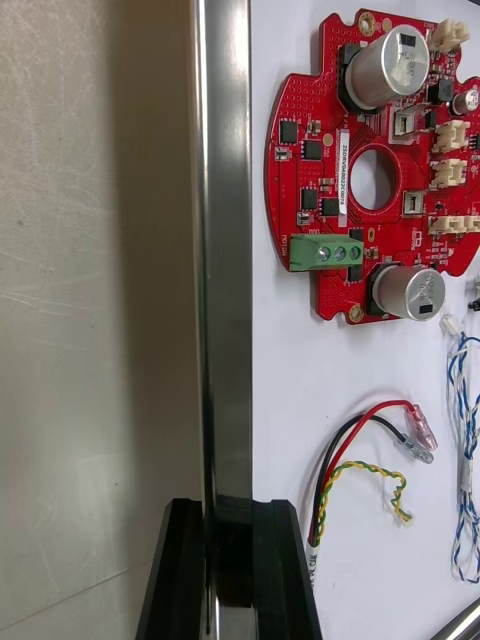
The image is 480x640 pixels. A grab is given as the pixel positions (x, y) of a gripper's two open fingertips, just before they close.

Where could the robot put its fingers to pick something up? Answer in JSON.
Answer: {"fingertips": [[351, 6], [384, 142]]}

